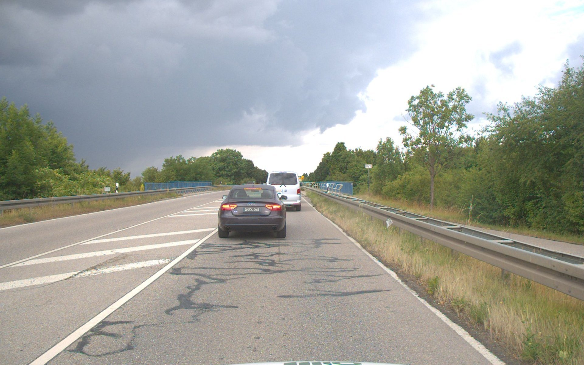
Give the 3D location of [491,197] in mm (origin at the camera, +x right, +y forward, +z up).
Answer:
(7201, 18196, -630)

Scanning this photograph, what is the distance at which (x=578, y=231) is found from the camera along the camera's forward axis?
14.4 meters

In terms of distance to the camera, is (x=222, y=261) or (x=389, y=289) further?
(x=222, y=261)

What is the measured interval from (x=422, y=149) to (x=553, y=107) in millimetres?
10617

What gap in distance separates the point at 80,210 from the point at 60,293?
16633 millimetres

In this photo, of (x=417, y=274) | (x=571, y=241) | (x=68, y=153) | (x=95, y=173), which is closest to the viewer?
(x=417, y=274)

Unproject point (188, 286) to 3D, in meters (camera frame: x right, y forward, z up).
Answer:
(-1.61, 7.27, -1.51)

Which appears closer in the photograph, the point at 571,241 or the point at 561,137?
the point at 571,241

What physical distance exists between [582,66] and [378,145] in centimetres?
2760

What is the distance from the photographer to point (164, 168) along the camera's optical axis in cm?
7653

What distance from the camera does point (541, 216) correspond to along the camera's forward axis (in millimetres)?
16675

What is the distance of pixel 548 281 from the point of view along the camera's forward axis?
508 cm

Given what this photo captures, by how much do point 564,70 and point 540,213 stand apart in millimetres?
4210

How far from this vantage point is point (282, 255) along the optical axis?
10112 millimetres

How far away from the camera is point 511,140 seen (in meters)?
15.1

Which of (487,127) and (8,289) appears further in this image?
(487,127)

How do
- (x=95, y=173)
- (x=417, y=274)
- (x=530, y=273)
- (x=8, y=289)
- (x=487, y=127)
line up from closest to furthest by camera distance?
(x=530, y=273) < (x=8, y=289) < (x=417, y=274) < (x=487, y=127) < (x=95, y=173)

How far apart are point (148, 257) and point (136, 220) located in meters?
9.98

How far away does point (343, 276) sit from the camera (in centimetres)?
800

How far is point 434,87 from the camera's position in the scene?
2713 cm

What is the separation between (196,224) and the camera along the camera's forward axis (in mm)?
17472

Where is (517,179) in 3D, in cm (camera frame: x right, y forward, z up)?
(788, 1750, -1)

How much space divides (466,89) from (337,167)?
54268mm
